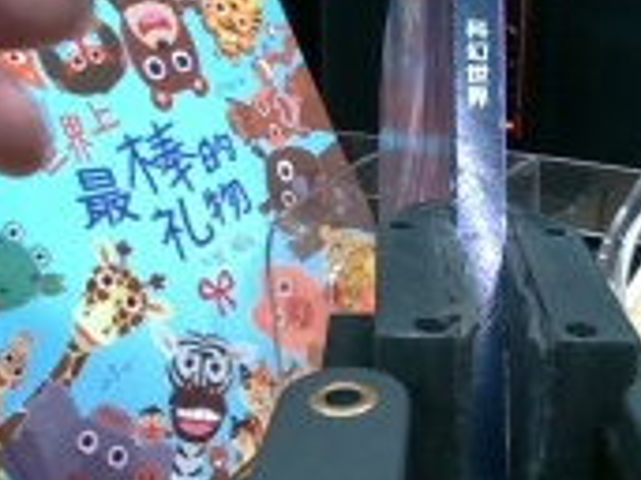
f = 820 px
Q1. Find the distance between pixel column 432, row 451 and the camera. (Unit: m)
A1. Around 0.079 meters

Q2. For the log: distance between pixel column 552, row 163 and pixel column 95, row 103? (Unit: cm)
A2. Around 23.4 centimeters

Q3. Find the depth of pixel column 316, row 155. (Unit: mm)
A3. Around 485 millimeters

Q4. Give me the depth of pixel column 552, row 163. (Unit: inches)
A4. Around 17.0 inches

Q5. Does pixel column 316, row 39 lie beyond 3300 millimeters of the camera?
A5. No

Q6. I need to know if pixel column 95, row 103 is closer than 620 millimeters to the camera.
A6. Yes

